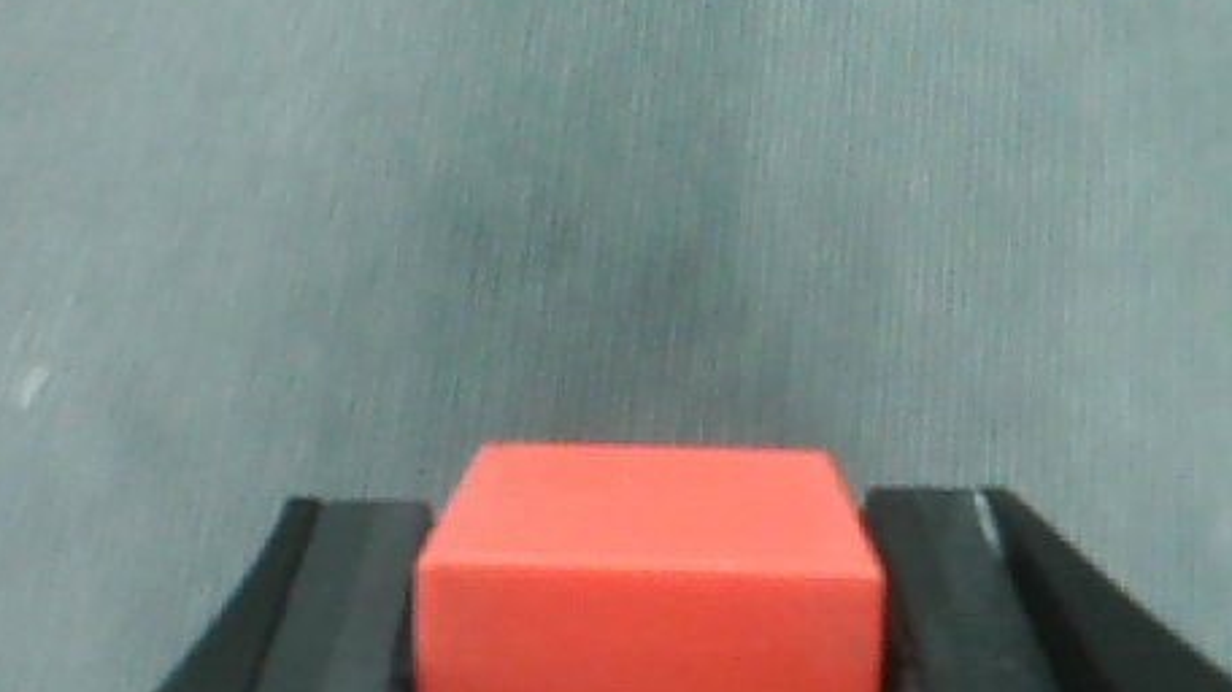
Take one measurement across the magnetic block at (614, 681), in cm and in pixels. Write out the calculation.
Real size ≈ 3.3 cm
Edges: (417, 681), (879, 681)
Size in the image = 879 − 417 = 462 px
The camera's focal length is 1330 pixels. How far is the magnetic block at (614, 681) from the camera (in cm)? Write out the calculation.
Distance = focal length × real size / size in the image = 1330 × 3.3 / 462 = 9.5 cm
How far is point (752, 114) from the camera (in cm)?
28.5
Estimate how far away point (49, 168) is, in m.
0.27
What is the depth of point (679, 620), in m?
0.10
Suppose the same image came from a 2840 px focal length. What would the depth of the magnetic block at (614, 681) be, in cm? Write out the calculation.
Distance = focal length × real size / size in the image = 2840 × 3.3 / 462 = 20.3 cm
